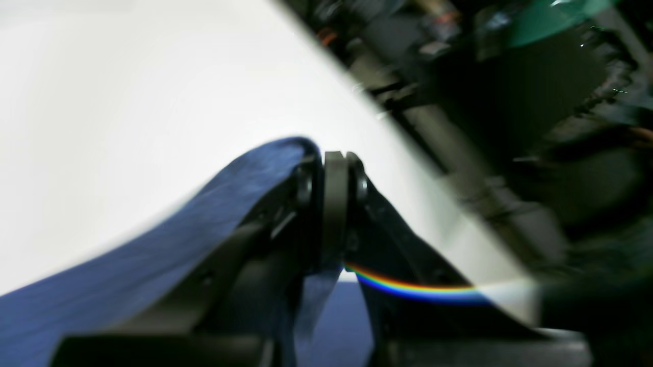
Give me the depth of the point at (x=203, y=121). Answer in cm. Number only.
33
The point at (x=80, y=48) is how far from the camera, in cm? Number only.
30
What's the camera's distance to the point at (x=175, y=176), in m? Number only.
0.28
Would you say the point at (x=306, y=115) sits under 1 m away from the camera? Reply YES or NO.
YES
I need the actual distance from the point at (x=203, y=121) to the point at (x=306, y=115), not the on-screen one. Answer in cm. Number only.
16
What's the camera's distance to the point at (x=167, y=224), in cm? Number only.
24
